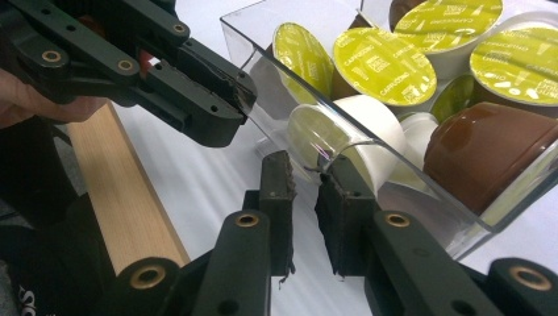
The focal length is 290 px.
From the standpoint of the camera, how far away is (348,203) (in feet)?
0.231

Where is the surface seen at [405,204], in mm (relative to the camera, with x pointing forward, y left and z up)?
(80, -36, -13)

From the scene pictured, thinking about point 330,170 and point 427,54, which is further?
point 427,54

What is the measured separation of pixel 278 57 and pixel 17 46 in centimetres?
9.2

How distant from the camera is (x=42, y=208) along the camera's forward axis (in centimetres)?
37.6

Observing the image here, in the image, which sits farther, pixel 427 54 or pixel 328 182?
pixel 427 54

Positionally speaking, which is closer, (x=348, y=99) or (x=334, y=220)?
(x=334, y=220)

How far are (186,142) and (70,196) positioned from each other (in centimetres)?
27.6

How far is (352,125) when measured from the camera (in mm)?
85

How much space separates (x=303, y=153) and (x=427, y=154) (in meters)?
0.043

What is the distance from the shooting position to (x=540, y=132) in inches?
3.47

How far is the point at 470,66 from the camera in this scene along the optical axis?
140 mm

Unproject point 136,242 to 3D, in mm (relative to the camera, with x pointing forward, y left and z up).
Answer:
(199, 99, -60)

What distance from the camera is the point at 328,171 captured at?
8.5 cm

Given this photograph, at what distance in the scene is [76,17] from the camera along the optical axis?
0.443 feet

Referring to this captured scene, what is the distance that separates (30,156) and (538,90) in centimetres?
45.2

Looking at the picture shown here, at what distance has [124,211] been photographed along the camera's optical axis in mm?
217
